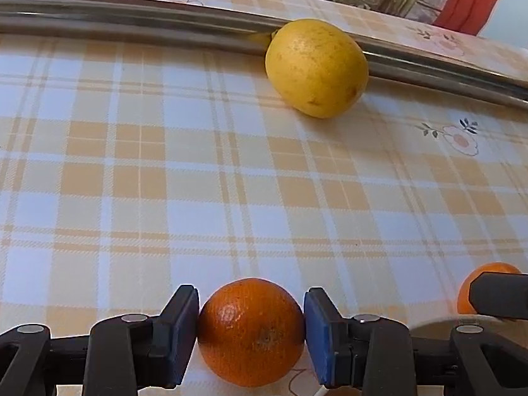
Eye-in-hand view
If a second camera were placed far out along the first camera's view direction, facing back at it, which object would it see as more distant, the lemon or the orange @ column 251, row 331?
The orange
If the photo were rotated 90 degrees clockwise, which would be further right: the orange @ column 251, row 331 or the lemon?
The lemon
